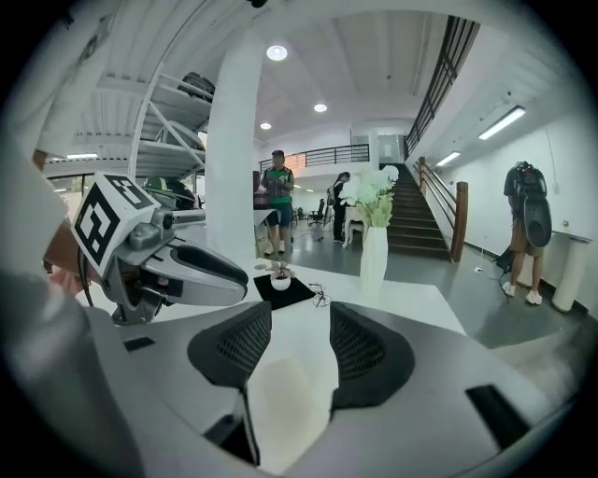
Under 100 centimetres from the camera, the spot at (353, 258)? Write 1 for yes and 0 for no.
0

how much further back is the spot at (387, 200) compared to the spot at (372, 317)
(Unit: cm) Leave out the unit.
25

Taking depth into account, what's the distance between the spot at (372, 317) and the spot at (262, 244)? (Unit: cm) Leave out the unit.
217

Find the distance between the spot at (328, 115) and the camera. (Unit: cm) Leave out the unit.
475

